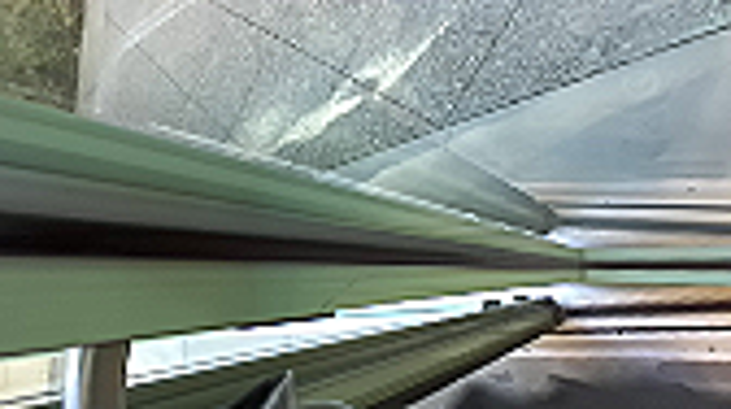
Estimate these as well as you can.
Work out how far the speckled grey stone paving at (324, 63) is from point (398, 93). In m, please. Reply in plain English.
Somewhere around 0.35 m.
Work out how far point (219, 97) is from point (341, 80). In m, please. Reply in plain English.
Somewhere around 0.70 m.
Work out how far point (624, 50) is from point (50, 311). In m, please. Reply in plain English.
Somewhere around 1.09 m.
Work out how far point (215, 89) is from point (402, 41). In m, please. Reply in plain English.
Somewhere around 0.96 m.
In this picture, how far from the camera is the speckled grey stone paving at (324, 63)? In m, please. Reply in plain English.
Somewhere near 1.40 m.
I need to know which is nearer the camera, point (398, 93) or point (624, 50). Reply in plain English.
Point (624, 50) is closer.
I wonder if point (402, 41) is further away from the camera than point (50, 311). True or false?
True
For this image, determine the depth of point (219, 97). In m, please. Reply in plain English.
Estimated at 1.75 m.
